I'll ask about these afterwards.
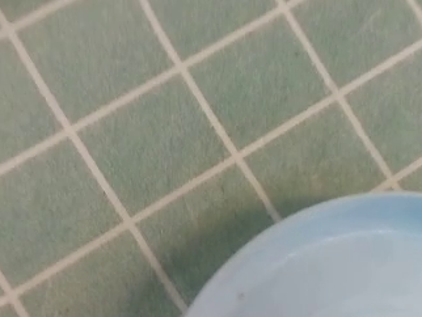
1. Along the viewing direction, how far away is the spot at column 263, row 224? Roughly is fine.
12 in
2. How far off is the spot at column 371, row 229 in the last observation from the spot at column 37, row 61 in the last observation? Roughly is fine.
5 in
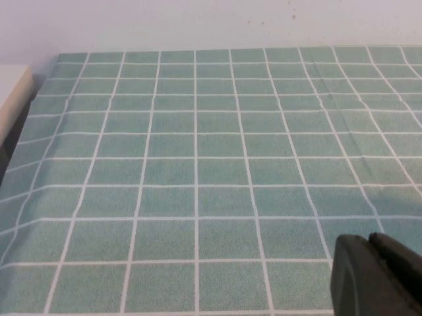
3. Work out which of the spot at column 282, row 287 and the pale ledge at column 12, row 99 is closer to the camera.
the spot at column 282, row 287
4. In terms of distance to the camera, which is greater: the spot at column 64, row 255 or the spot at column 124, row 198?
the spot at column 124, row 198
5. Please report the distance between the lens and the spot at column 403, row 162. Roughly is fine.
17 in
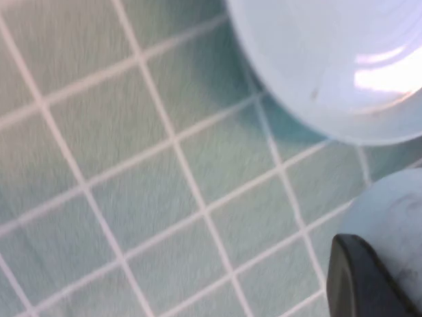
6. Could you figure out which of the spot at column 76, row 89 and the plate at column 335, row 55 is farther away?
the plate at column 335, row 55
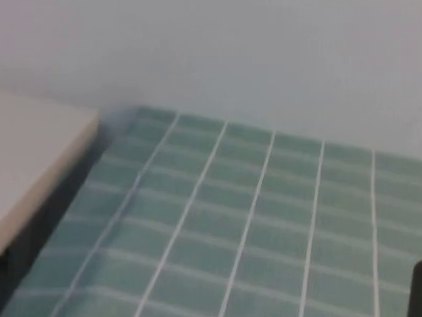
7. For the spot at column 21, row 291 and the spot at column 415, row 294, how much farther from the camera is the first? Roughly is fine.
12 in
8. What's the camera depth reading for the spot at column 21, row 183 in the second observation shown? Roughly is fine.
15 in
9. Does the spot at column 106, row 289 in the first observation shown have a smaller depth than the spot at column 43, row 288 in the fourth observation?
yes
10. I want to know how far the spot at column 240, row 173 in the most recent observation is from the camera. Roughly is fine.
24 in
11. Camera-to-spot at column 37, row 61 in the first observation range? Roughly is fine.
12 in
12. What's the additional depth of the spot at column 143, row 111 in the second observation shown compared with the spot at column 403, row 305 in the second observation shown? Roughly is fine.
16 in
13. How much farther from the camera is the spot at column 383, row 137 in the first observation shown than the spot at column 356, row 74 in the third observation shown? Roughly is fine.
4 in
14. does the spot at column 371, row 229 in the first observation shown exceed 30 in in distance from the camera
no
